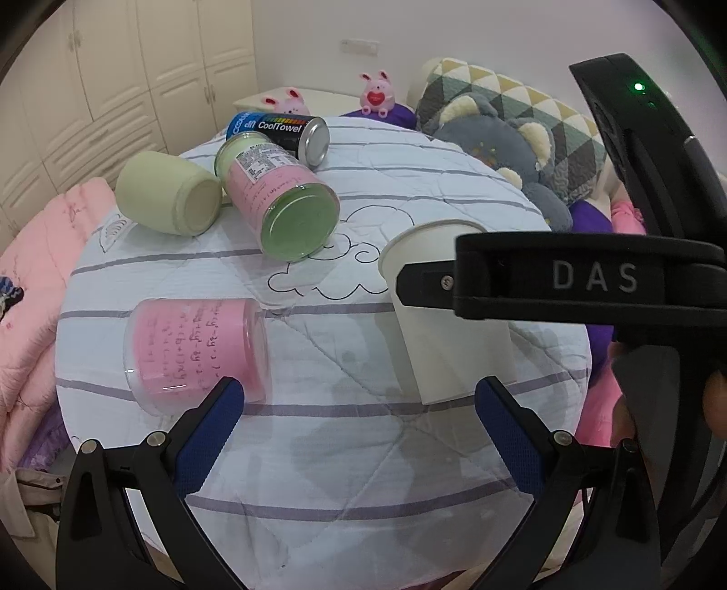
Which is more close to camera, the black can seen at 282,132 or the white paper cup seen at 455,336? the white paper cup
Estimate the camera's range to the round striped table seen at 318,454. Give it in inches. Depth: 5.2 inches.
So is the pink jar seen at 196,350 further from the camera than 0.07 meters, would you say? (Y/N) Y
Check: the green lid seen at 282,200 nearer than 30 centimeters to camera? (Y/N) Y
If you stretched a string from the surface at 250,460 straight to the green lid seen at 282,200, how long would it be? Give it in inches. It's about 6.1 inches.
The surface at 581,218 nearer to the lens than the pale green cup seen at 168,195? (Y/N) N
